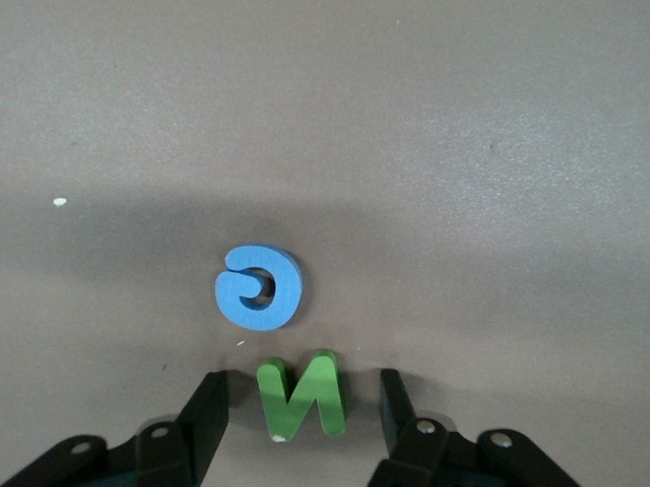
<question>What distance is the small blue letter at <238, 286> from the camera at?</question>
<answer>14.2 cm</answer>
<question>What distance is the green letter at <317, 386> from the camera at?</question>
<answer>14.5 cm</answer>
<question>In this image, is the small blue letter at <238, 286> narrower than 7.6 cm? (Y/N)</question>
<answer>Y</answer>
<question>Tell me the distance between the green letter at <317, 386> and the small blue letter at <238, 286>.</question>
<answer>4.7 cm</answer>
